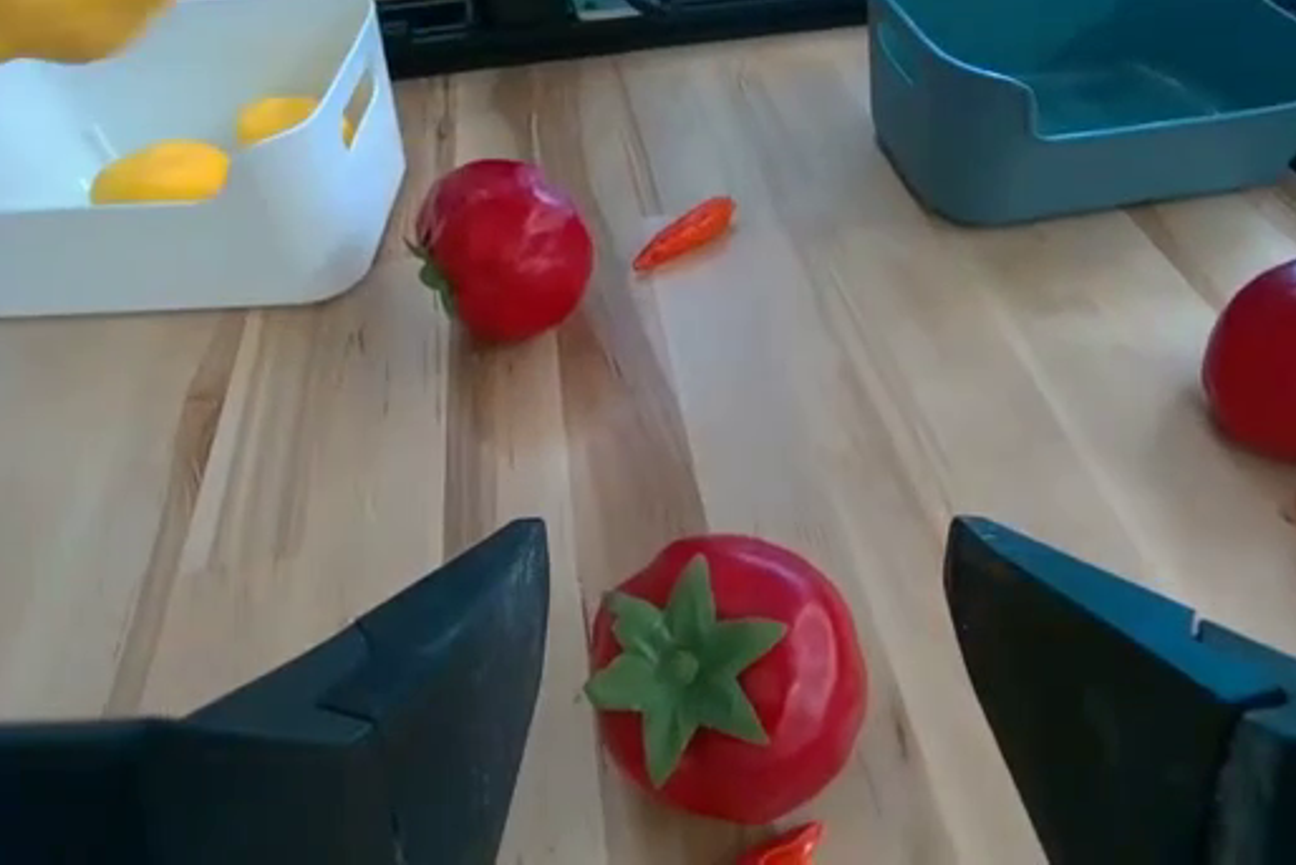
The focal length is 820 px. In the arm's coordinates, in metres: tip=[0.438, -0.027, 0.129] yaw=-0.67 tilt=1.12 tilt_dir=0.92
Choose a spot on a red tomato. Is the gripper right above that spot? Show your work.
Red tomato: pixel (722, 669)
Where the gripper would land: (752, 786)
Error right in the picture ≈ -0.006 m
Error up in the picture ≈ 0.018 m
Picture right, in the arm's axes = (cos(yaw), sin(yaw)) = (cos(-0.67), sin(-0.67)) = (0.784, -0.621)
Picture up, in the arm's axes = (-sin(yaw), cos(yaw)) = (0.621, 0.784)
Move = error right * picture right + error up * picture up = -0.006 * (0.784, -0.621) + 0.018 * (0.621, 0.784) = (0.006, 0.018) m
New position = tip + move = (0.438, -0.027) + (0.006, 0.018) = (0.444, -0.009) m
Distance to move = sqrt(0.006^2 + 0.018^2) = 0.019 m
Lined up (within 0.02 m)? 0.019 < 0.02, so yes
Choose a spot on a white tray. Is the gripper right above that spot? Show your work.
White tray: pixel (142, 235)
Where the gripper would land: (752, 786)
Error right in the picture ≈ -0.225 m
Error up in the picture ≈ 0.204 m
Picture right, in the arm's axes = (cos(yaw), sin(yaw)) = (cos(-0.67), sin(-0.67)) = (0.784, -0.621)
Picture up, in the arm's axes = (-sin(yaw), cos(yaw)) = (0.621, 0.784)
Move = error right * picture right + error up * picture up = -0.225 * (0.784, -0.621) + 0.204 * (0.621, 0.784) = (-0.050, 0.300) m
New position = tip + move = (0.438, -0.027) + (-0.050, 0.300) = (0.388, 0.273) m
Distance to move = sqrt((-0.050)^2 + 0.300^2) = 0.304 m
Lined up (within 0.02 m)? 0.304 >= 0.02, so no
